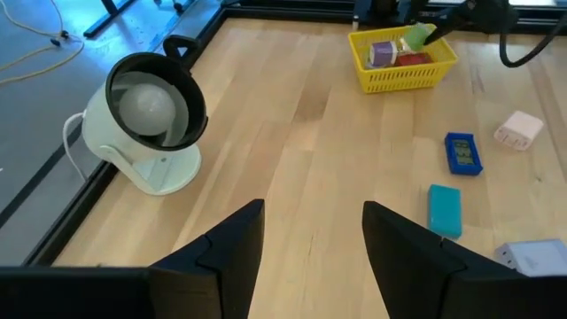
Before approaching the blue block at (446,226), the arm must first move 176 mm right and 128 mm down.
